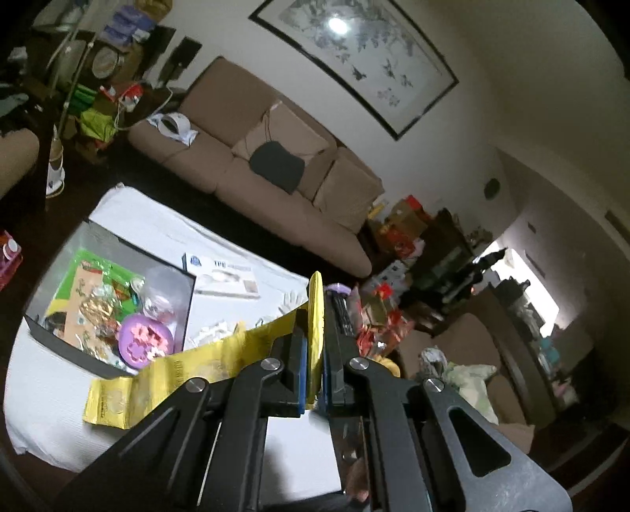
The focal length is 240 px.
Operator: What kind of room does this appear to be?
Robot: A cluttered living room
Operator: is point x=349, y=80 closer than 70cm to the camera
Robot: No.
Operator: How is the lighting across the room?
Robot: Dim and uneven, with a bright area on the right
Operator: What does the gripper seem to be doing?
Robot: It seems to be holding a yellow wrapper or packet above a white-covered table.
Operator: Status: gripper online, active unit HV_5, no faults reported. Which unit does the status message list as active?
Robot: HV_5
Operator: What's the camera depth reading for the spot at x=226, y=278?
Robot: Around 74.1cm.
